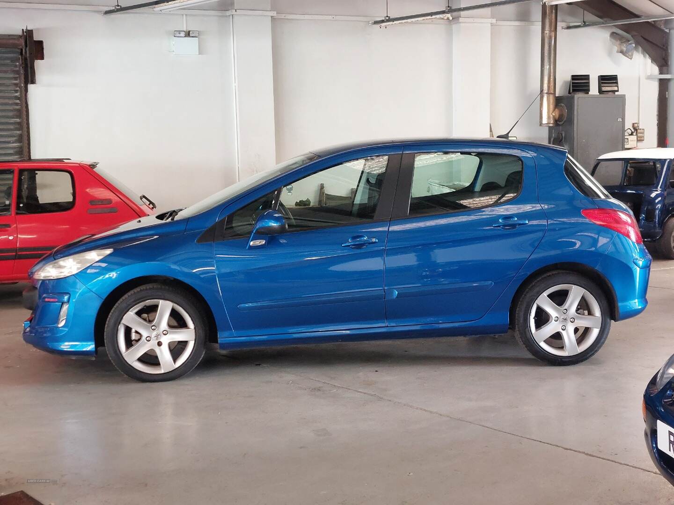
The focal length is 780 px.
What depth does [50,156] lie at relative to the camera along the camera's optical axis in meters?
10.8

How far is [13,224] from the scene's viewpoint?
7.15 m

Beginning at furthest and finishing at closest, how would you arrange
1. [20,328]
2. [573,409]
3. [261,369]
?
[20,328]
[261,369]
[573,409]

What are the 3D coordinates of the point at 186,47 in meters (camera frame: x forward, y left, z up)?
(11.46, 2.20, 3.00)

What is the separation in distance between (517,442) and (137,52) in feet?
30.2

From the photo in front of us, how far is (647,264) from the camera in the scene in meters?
5.09

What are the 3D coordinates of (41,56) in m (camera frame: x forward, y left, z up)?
(10.63, 4.01, 2.67)

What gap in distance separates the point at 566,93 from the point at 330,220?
1076cm

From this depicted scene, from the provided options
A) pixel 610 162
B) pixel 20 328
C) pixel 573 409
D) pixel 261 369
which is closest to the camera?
pixel 573 409

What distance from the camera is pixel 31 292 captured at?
16.1 ft

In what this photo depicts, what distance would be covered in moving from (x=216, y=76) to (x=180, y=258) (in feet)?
24.9

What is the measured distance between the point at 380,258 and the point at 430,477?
1711 millimetres

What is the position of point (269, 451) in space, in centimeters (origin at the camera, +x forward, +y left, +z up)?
(367, 32, -93)

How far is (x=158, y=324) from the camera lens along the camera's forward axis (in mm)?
4707

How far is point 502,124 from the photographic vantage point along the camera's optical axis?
14023 mm

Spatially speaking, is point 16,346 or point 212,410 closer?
point 212,410

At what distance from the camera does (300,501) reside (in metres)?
3.13

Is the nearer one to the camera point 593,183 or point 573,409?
point 573,409

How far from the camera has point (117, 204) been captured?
24.3ft

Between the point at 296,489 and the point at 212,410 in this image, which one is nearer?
the point at 296,489

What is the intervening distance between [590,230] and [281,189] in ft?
6.45

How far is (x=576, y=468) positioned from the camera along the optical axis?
11.2ft

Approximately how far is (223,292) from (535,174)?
6.91ft
